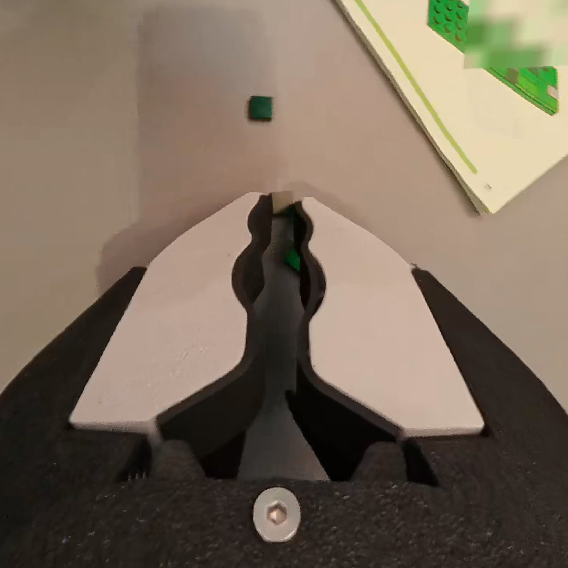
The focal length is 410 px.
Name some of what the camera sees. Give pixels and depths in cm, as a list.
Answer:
- grey table (4, 60): 12.5 cm
- dark green tile (261, 108): 13.6 cm

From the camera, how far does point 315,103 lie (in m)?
0.142

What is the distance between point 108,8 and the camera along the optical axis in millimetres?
128

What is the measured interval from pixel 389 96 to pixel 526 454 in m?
0.126

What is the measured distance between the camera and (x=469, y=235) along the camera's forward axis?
156 millimetres

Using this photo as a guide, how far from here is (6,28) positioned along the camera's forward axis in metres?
0.124

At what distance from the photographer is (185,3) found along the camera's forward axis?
131 mm

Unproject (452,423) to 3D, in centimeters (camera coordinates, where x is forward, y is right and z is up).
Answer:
(6.7, 2.6, -2.1)

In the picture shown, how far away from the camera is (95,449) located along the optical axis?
63 mm

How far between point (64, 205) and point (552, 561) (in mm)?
144

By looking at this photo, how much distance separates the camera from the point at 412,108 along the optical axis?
145mm

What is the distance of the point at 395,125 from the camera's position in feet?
0.483

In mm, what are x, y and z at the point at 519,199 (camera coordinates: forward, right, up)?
(157, 92, 34)

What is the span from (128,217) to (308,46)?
89 millimetres
